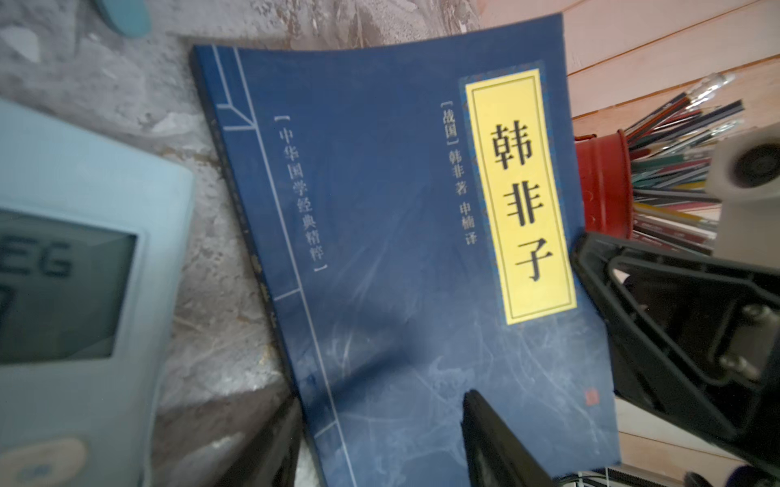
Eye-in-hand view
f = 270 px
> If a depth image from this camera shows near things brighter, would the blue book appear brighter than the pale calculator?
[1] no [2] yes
1
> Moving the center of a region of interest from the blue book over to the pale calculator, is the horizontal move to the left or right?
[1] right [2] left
2
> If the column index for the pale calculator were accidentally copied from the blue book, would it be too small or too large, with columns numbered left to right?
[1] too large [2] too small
1
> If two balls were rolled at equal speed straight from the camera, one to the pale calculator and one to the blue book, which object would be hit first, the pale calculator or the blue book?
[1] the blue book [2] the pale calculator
2
